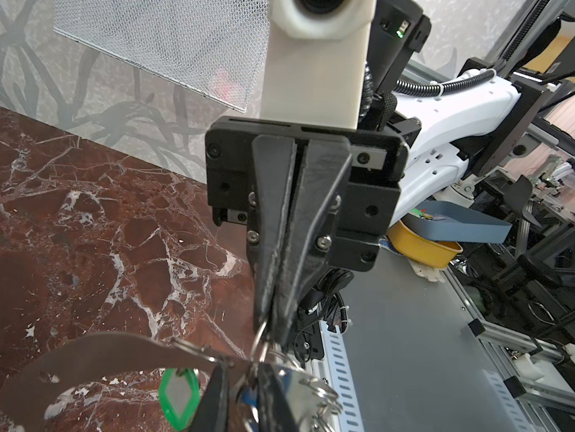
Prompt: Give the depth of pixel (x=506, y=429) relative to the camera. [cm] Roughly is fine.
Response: 54 centimeters

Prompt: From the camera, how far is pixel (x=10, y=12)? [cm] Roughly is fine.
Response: 47 centimeters

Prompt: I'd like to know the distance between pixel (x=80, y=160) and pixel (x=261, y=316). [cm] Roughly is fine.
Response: 60 centimeters

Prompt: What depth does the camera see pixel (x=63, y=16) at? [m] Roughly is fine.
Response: 0.43 meters

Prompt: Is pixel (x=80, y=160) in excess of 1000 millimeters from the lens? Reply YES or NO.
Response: NO

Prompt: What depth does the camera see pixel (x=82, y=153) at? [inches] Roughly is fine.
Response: 20 inches

